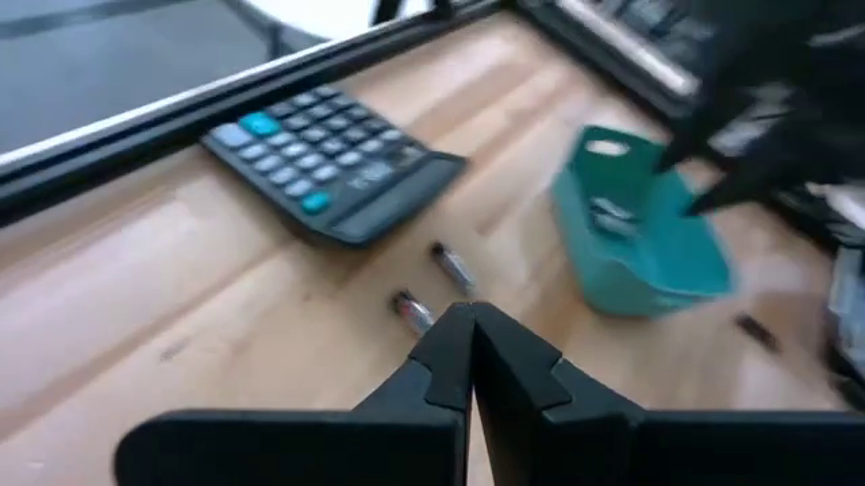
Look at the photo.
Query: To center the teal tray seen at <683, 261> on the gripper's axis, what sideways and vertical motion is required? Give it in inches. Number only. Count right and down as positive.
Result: (7.4, 2.9)
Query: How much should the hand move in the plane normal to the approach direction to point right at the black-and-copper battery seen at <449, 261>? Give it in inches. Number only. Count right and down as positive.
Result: (-0.1, 2.2)
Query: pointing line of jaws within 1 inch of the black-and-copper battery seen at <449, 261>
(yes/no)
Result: no
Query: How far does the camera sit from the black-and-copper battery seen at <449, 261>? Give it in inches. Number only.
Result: 11.9
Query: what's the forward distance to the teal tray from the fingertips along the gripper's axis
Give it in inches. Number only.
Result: 9.0
